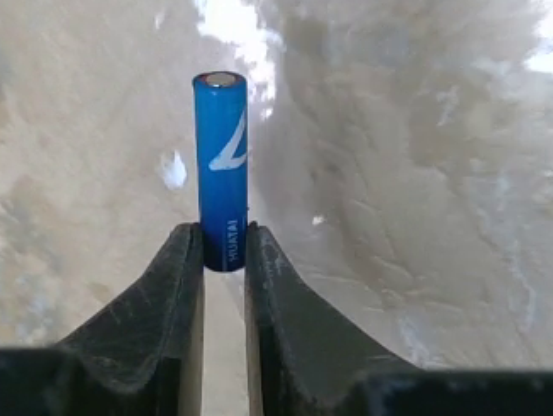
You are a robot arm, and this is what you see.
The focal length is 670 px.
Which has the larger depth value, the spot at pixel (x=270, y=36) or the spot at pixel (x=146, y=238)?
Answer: The spot at pixel (x=146, y=238).
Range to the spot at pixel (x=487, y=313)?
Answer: 0.181 m.
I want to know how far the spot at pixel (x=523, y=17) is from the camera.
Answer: 0.153 m.
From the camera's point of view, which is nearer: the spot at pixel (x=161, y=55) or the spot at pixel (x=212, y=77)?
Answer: The spot at pixel (x=212, y=77).
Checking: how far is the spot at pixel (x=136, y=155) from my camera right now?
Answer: 0.185 m.
